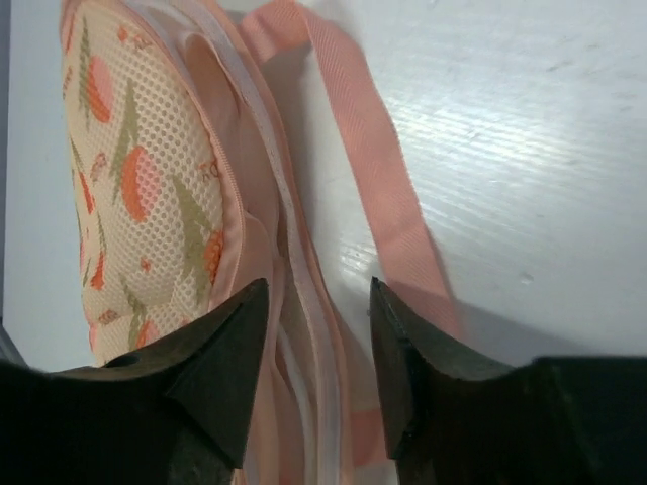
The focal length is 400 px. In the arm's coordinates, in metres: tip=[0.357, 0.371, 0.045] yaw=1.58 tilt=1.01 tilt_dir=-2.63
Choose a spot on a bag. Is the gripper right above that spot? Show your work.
Bag: pixel (189, 212)
Spot straight below the gripper: (354, 283)
Error right in the image ≈ -0.043 m
Error up in the image ≈ 0.028 m
Image right, in the arm's axes = (cos(yaw), sin(yaw)) = (cos(1.58), sin(1.58)) = (-0.009, 1.000)
Image up, in the arm's axes = (-sin(yaw), cos(yaw)) = (-1.000, -0.009)
Move = error right × image right + error up × image up = -0.043 × (-0.009, 1.000) + 0.028 × (-1.000, -0.009) = (-0.028, -0.043) m
New position = tip + move = (0.357, 0.371) + (-0.028, -0.043) = (0.329, 0.328) m
Distance to move = √((-0.028)² + (-0.043)²) = 0.051 m
Lined up (within 0.02 m)? 0.051 ≥ 0.02, so no
